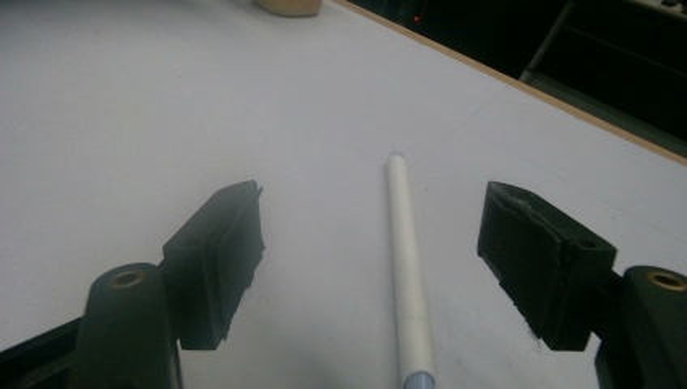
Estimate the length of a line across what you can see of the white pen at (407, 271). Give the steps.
Real size ~ 1.2 cm
Endpoints: (393, 273), (421, 270)
Apparent size = sqrt((421 - 393)**2 + (273 - 270)**2) = 28 px
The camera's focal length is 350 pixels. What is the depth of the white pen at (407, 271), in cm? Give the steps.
Depth = focal length * real size / apparent size = 350 * 1.2 / 28 = 15.0 cm
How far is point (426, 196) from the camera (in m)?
0.219
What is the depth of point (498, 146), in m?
0.289
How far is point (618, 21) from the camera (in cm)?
126.4
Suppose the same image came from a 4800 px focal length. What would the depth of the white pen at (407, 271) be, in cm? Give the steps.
Depth = focal length * real size / apparent size = 4800 * 1.2 / 28 = 205.7 cm
